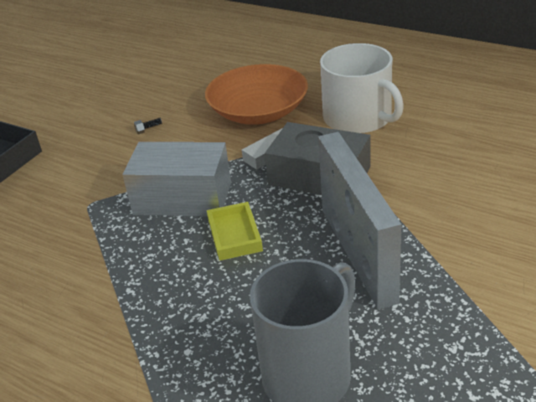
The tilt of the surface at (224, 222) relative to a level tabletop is 0 degrees.
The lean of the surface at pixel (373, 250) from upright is 0 degrees.
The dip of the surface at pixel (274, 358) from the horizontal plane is 90 degrees.
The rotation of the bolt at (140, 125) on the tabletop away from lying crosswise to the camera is 24 degrees.
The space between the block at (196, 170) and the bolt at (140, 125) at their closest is 11 cm.
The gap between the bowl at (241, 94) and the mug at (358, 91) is 2 cm.
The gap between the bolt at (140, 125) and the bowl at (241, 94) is 7 cm.
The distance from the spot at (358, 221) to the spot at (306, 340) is 17 cm.
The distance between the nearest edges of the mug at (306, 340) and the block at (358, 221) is 3 cm.
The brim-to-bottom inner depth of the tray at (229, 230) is 1 cm.
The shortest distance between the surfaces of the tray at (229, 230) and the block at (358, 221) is 8 cm.
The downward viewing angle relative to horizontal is 38 degrees.
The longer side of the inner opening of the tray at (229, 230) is 6 cm.
